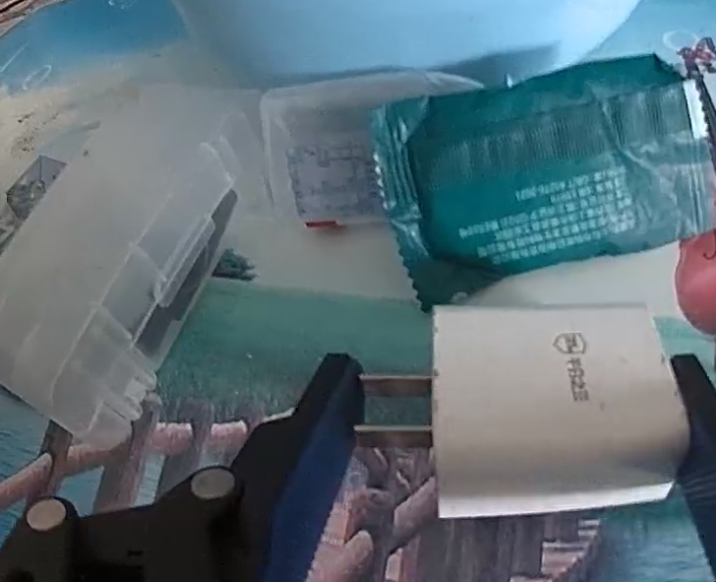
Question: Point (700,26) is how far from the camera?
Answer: 18.9 centimetres

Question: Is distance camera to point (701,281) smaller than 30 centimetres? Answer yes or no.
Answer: yes

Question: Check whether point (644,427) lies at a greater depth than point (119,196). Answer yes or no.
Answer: no

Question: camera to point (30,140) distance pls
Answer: 26.0 centimetres

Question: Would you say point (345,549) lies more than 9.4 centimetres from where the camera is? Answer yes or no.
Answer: yes

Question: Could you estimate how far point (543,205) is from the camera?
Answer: 13.8 centimetres

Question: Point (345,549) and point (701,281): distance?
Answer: 10.8 centimetres

